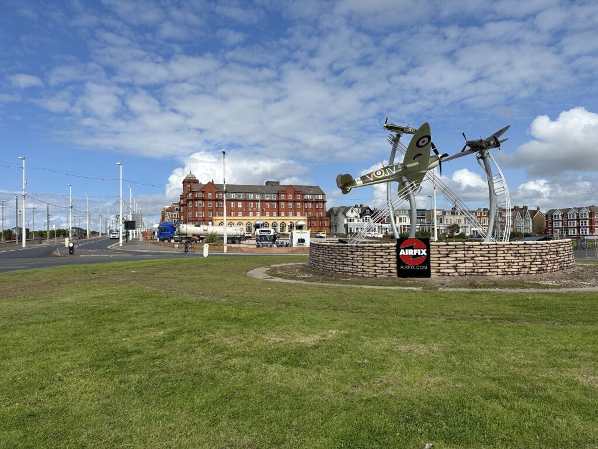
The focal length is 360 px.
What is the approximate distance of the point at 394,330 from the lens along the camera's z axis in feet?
23.0

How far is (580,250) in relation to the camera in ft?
147

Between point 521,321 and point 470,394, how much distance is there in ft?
14.5

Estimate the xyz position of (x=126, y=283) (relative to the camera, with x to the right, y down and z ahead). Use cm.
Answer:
(-675, 232, 1402)

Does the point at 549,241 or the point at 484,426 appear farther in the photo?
the point at 549,241

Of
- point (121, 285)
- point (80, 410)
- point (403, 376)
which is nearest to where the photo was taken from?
point (80, 410)

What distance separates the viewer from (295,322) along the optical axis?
7.64m

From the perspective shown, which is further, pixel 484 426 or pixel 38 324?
pixel 38 324

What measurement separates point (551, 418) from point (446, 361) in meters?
1.69

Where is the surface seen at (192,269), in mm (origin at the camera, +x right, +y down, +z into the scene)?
(-5975, 2537, 20109)

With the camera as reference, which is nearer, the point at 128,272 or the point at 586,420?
the point at 586,420

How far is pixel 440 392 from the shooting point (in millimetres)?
4328

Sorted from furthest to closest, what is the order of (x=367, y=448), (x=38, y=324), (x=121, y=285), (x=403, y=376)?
(x=121, y=285), (x=38, y=324), (x=403, y=376), (x=367, y=448)

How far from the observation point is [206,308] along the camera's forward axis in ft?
29.6

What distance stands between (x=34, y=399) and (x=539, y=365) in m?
6.61

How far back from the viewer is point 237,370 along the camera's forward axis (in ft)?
16.6

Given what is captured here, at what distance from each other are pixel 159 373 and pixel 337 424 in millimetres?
2652

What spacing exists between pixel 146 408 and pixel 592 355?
6.33 m

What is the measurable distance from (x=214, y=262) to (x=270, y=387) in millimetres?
21610

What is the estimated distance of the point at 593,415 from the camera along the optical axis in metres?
3.74

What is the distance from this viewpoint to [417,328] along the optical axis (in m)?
7.14

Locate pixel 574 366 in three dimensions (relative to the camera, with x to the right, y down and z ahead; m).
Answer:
(3.88, 1.99, 5.04)

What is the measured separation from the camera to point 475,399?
13.6ft
